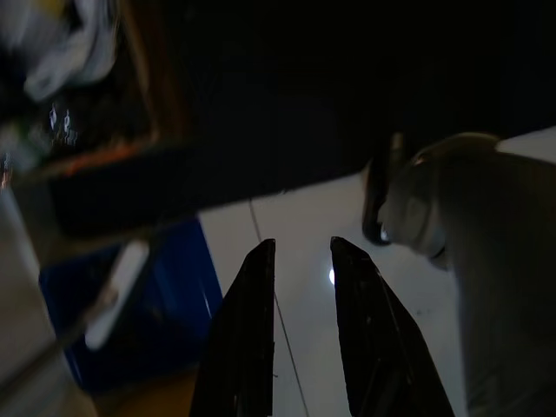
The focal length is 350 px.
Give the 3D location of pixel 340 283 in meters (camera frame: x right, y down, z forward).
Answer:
(0.017, 0.020, 0.094)

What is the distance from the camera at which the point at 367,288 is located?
80 mm

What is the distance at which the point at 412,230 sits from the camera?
11.22 inches

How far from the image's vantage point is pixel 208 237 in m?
0.691

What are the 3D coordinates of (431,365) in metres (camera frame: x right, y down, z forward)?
(0.030, 0.030, 0.067)

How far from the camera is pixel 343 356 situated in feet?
0.287

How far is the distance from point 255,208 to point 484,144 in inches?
17.00

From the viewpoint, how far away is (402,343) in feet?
0.228

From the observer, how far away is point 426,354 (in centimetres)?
6.9

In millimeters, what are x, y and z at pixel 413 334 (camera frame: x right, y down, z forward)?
(28, 26, 73)

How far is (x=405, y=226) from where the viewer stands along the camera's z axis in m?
0.301

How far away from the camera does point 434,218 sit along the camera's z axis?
0.244m

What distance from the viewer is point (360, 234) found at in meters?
0.624
